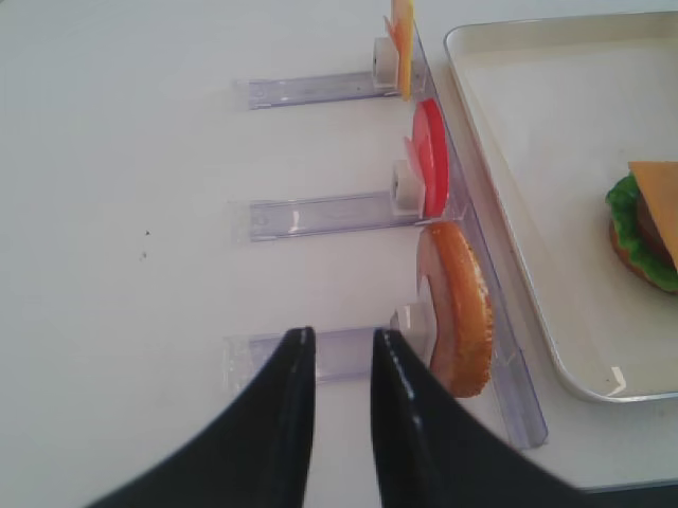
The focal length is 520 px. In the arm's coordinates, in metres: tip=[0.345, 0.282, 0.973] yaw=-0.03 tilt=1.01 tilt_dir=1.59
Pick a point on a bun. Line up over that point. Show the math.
Bun: at (446, 258)
Spot straight below the gripper: (366, 494)
Gap right in the picture ≈ 0.042 m
Gap up in the picture ≈ 0.078 m
Picture right, in the arm's axes = (cos(yaw), sin(yaw)) = (cos(-0.03), sin(-0.03)) = (1.000, -0.030)
Picture up, in the arm's axes = (-sin(yaw), cos(yaw)) = (0.030, 1.000)
Move = gap right × picture right + gap up × picture up = 0.042 × (1.000, -0.030) + 0.078 × (0.030, 1.000) = (0.044, 0.077) m
Goal = tip + move = (0.345, 0.282) + (0.044, 0.077) = (0.389, 0.359) m
Length of the move = √(0.044² + 0.077²) = 0.089 m
Lined up already (within 0.02 m)? 0.089 ≥ 0.02, so no
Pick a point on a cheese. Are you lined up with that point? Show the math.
Cheese: at (655, 177)
Spot straight below the gripper: (366, 494)
Gap right in the picture ≈ 0.184 m
Gap up in the picture ≈ 0.166 m
Picture right, in the arm's axes = (cos(yaw), sin(yaw)) = (cos(-0.03), sin(-0.03)) = (1.000, -0.030)
Picture up, in the arm's axes = (-sin(yaw), cos(yaw)) = (0.030, 1.000)
Move = gap right × picture right + gap up × picture up = 0.184 × (1.000, -0.030) + 0.166 × (0.030, 1.000) = (0.189, 0.160) m
Goal = tip + move = (0.345, 0.282) + (0.189, 0.160) = (0.534, 0.442) m
Length of the move = √(0.189² + 0.160²) = 0.248 m
Lined up (within 0.02 m)? 0.248 ≥ 0.02, so no
